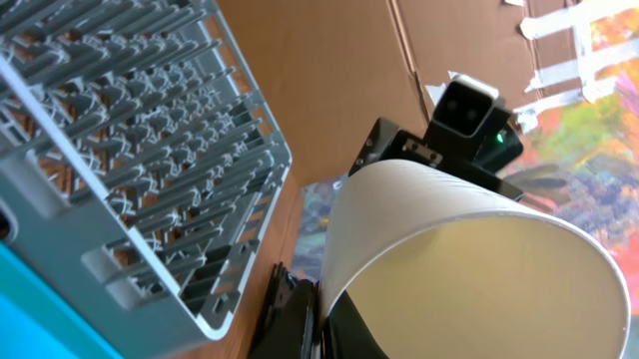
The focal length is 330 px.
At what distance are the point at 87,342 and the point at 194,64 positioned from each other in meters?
0.511

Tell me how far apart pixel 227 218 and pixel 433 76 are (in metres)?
0.690

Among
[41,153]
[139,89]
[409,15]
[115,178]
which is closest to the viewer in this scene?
[41,153]

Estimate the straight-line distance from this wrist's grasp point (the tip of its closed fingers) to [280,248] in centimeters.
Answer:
64.8

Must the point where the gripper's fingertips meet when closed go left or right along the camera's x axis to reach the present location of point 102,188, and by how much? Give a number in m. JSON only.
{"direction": "left", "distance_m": 0.157}

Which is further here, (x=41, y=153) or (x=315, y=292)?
(x=41, y=153)

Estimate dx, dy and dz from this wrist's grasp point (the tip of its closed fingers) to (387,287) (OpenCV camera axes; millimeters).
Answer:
(31, 13, 47)

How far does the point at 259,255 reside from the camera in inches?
24.55

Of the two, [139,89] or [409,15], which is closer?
[139,89]

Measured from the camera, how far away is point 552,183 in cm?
105.3

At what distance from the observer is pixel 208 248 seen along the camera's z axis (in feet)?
1.464

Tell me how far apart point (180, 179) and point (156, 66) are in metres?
0.186

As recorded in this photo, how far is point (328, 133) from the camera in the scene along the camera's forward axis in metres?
0.945

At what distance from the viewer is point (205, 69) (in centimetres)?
63.8

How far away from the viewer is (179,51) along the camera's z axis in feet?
1.574

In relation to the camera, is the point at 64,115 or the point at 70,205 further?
the point at 64,115

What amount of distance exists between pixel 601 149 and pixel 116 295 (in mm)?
1314

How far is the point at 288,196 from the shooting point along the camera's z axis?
2.925ft

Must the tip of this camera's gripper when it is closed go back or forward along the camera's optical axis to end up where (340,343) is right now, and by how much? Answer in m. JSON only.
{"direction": "back", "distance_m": 0.036}

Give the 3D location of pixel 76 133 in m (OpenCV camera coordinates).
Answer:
(-0.207, -0.040, 0.273)

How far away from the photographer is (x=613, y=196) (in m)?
1.076

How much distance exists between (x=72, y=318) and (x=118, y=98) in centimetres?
24.9

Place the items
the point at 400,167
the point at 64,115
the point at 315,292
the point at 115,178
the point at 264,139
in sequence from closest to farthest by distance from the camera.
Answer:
the point at 315,292 < the point at 400,167 < the point at 115,178 < the point at 64,115 < the point at 264,139

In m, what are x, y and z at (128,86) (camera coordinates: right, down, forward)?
(-0.254, -0.125, 0.425)

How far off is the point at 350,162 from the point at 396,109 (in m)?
0.203

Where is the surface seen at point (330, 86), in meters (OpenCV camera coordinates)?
(0.029, -0.259, 0.893)

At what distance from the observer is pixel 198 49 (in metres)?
0.547
